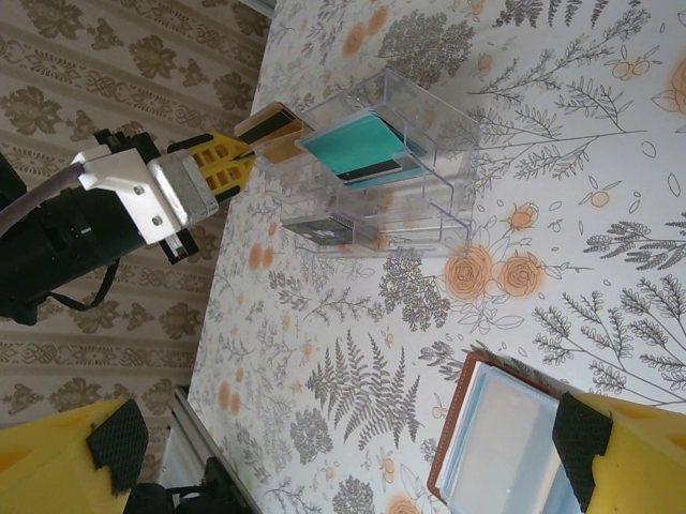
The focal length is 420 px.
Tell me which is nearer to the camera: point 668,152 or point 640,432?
point 640,432

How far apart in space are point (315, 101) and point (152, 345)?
19.79 inches

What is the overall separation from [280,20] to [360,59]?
0.29 metres

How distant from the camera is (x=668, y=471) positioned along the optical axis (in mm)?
63

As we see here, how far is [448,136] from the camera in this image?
33.9 cm

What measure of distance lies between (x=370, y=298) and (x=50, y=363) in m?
0.56

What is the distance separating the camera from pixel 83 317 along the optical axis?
2.164 feet

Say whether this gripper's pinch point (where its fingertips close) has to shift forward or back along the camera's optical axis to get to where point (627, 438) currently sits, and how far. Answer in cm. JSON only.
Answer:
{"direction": "back", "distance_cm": 2.2}

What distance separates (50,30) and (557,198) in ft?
2.31

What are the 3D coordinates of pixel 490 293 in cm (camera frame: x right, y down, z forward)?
(9.8, 2.5, 28.5)

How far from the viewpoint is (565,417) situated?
9.0 cm

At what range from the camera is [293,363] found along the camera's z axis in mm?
466

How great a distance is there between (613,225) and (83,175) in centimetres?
29.5

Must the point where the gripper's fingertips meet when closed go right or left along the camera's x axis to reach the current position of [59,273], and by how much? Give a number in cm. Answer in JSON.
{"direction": "left", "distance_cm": 19.3}

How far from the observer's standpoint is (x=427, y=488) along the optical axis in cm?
29.8

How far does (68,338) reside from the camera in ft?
2.14

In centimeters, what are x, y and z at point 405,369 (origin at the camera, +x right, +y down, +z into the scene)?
(4.7, 9.0, 33.4)

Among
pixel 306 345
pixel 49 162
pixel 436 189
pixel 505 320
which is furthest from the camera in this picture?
pixel 49 162

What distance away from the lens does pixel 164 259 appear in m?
0.72

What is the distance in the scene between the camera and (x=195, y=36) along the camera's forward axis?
702 millimetres

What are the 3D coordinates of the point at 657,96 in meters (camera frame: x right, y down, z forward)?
(0.169, -0.087, 0.224)

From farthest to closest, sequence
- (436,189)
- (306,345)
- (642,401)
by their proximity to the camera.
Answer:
1. (306,345)
2. (436,189)
3. (642,401)

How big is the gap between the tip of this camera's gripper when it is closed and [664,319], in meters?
0.19

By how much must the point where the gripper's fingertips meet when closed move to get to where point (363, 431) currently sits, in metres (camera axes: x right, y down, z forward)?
(0.014, 0.114, 0.265)

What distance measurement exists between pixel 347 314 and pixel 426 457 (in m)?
0.15

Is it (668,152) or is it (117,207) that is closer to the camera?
(668,152)

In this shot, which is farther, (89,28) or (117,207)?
(89,28)
